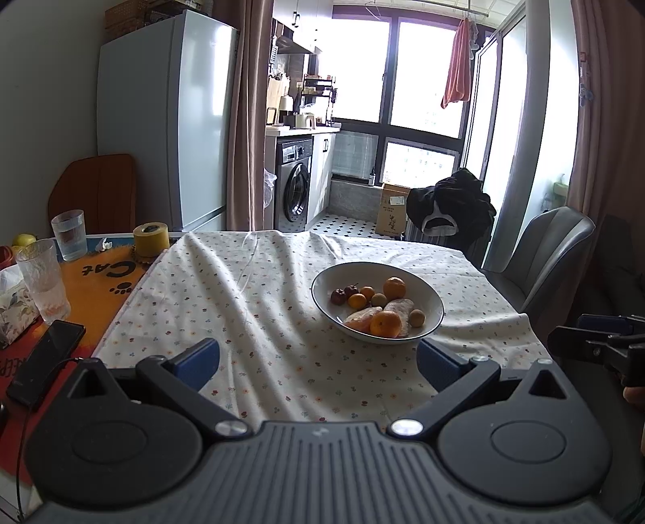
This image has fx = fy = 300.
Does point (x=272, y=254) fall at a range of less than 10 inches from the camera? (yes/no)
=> no
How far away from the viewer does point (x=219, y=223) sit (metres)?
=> 1.324 metres
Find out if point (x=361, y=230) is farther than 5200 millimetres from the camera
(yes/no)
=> no
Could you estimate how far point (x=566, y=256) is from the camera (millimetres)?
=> 795 millimetres
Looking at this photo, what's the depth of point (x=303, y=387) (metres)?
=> 0.328 metres
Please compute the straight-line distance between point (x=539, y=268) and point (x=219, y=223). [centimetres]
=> 146.2 centimetres
